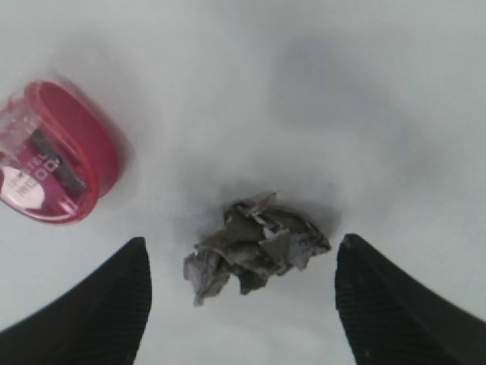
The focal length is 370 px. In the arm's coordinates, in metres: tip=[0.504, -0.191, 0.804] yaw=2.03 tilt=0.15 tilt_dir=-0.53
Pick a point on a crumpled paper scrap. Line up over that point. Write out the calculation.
Crumpled paper scrap: at (256, 240)
Going straight down, the gripper lands at: (241, 246)
Error right in the image ≈ 0.005 m
Error up in the image ≈ 0.002 m
Image right, in the arm's axes = (cos(yaw), sin(yaw)) = (cos(2.03), sin(2.03)) = (-0.443, 0.896)
Image up, in the arm's axes = (-sin(yaw), cos(yaw)) = (-0.896, -0.443)
Move = error right · image right + error up · image up = 0.005 · (-0.443, 0.896) + 0.002 · (-0.896, -0.443) = (-0.004, 0.004) m
New position = tip + move = (0.504, -0.191) + (-0.004, 0.004) = (0.500, -0.187) m
Distance to move = √((-0.004)² + 0.004²) = 0.006 m
Lined up before moving (within 0.02 m)? 0.006 < 0.02, so yes
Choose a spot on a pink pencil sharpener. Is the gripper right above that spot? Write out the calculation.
Pink pencil sharpener: at (54, 157)
Going straight down, the gripper lands at: (241, 246)
Error right in the image ≈ -0.056 m
Error up in the image ≈ 0.030 m
Image right, in the arm's axes = (cos(yaw), sin(yaw)) = (cos(2.03), sin(2.03)) = (-0.443, 0.896)
Image up, in the arm's axes = (-sin(yaw), cos(yaw)) = (-0.896, -0.443)
Move = error right · image right + error up · image up = -0.056 · (-0.443, 0.896) + 0.030 · (-0.896, -0.443) = (-0.002, -0.063) m
New position = tip + move = (0.504, -0.191) + (-0.002, -0.063) = (0.502, -0.254) m
Distance to move = √((-0.002)² + (-0.063)²) = 0.063 m
Lined up (within 0.02 m)? 0.063 ≥ 0.02, so no
